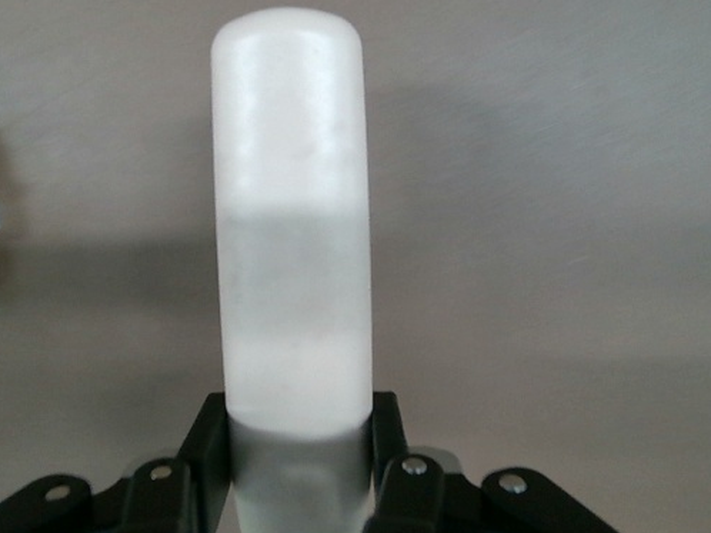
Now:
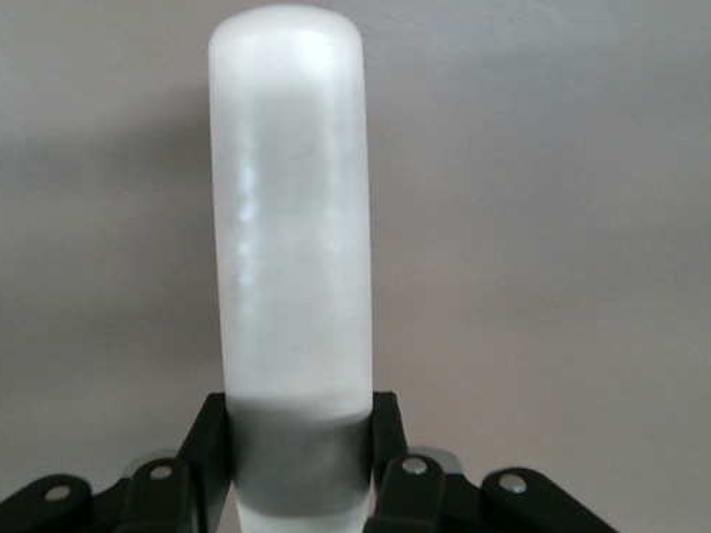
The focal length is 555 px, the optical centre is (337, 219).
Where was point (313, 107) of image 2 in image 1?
moved
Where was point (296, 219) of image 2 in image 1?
moved
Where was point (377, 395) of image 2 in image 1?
on the gripper
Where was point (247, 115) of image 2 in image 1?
moved
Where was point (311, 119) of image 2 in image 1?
moved
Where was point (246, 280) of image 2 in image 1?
moved
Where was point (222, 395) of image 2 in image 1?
on the gripper
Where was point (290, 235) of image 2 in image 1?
moved
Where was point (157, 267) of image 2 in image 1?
[502, 185]
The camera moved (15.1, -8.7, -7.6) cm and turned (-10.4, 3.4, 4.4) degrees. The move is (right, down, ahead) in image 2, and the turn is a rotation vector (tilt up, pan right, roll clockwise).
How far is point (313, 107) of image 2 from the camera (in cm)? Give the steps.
In image 1: it moved, so can't triangulate
Depth ≈ 13.2 cm
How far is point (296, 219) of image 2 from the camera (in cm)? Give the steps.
In image 1: it moved, so can't triangulate
Depth ≈ 13.3 cm
